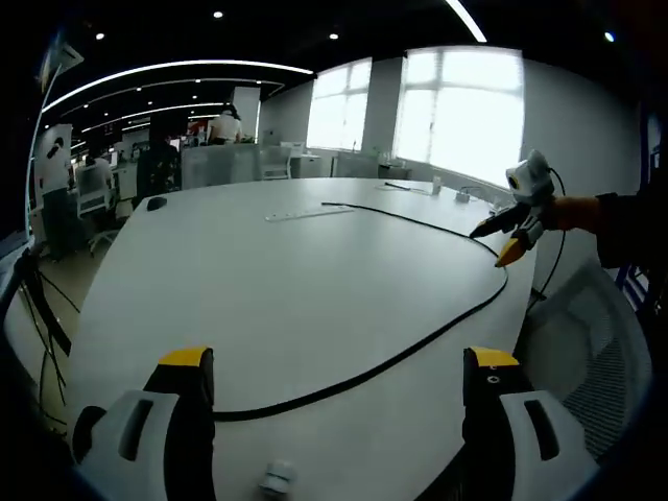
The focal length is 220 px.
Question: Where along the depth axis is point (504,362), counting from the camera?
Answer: Maybe 7.3 centimeters.

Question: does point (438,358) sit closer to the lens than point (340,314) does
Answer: yes

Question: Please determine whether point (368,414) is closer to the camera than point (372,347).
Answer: yes

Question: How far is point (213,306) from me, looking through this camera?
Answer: Point (213,306) sits about 25.8 centimeters away.

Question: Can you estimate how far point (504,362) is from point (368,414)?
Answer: Just about 13.7 centimeters.

